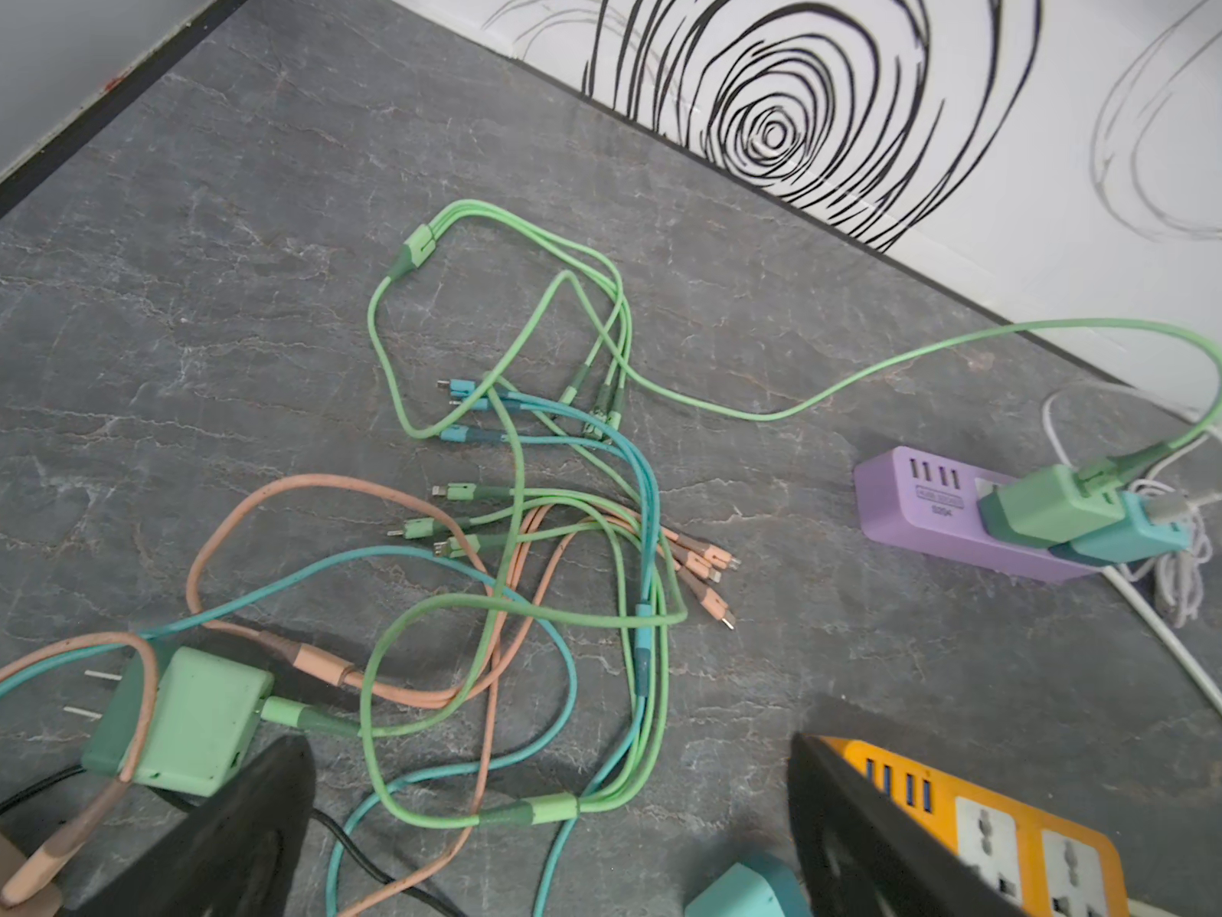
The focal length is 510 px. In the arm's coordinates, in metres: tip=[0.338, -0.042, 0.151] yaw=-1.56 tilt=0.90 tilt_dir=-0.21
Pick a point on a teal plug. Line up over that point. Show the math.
Teal plug: at (1129, 542)
Where the gripper would land: (452, 727)
Offset right in the image: about 0.359 m
Offset up in the image: about 0.085 m
Image right, in the arm's axes = (cos(yaw), sin(yaw)) = (cos(-1.56), sin(-1.56)) = (0.011, -1.000)
Image up, in the arm's axes = (-sin(yaw), cos(yaw)) = (1.000, 0.011)
Move = offset right * image right + offset up * image up = 0.359 * (0.011, -1.000) + 0.085 * (1.000, 0.011) = (0.089, -0.358) m
Target = tip + move = (0.338, -0.042) + (0.089, -0.358) = (0.427, -0.400) m
Length of the move = sqrt(0.089^2 + (-0.358)^2) = 0.369 m
Already lined up (within 0.02 m)? 0.369 >= 0.02, so no
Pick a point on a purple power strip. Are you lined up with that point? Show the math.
Purple power strip: at (919, 493)
Where the gripper would land: (452, 727)
Offset right in the image: about 0.264 m
Offset up in the image: about 0.115 m
Image right, in the arm's axes = (cos(yaw), sin(yaw)) = (cos(-1.56), sin(-1.56)) = (0.011, -1.000)
Image up, in the arm's axes = (-sin(yaw), cos(yaw)) = (1.000, 0.011)
Move = offset right * image right + offset up * image up = 0.264 * (0.011, -1.000) + 0.115 * (1.000, 0.011) = (0.118, -0.263) m
Target = tip + move = (0.338, -0.042) + (0.118, -0.263) = (0.456, -0.305) m
Length of the move = sqrt(0.118^2 + (-0.263)^2) = 0.288 m
Lined up (within 0.02 m)? 0.288 >= 0.02, so no
